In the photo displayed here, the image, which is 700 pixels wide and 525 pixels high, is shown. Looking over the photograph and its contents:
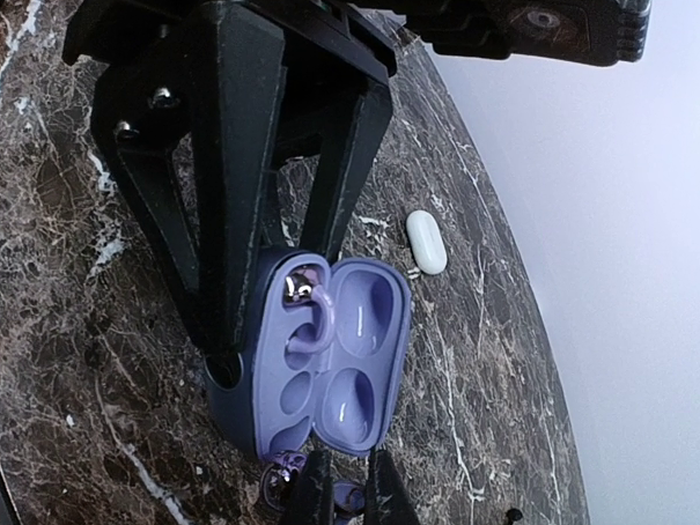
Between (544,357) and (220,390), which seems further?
(544,357)

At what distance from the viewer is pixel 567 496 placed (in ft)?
1.63

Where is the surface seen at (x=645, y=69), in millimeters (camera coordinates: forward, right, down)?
(483, 495, -323)

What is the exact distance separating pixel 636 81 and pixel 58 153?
0.76 m

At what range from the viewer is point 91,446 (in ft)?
0.47

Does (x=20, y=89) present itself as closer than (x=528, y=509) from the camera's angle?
Yes

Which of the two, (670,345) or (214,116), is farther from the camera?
(670,345)

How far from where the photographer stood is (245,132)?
0.08 meters

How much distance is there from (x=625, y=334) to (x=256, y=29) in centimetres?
70.8

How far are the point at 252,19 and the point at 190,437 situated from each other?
0.19 metres

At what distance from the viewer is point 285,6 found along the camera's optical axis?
0.259 ft

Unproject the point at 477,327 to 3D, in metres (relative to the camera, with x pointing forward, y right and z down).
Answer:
(0.436, 0.146, 0.075)

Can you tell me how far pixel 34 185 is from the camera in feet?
0.53

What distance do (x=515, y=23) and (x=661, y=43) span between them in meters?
0.70

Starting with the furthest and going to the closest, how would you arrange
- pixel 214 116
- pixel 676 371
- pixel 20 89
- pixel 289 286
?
pixel 676 371, pixel 20 89, pixel 289 286, pixel 214 116

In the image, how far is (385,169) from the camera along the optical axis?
1.356 ft

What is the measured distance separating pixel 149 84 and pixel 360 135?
60 millimetres

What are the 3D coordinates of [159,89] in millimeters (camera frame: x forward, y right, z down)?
(81, -45, -41)

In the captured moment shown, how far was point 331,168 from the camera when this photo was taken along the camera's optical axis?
113 millimetres

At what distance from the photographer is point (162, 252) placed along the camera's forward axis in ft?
0.32

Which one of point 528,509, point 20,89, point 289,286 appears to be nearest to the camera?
point 289,286

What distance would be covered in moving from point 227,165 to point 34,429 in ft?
0.52

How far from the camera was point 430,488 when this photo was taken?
0.956 ft
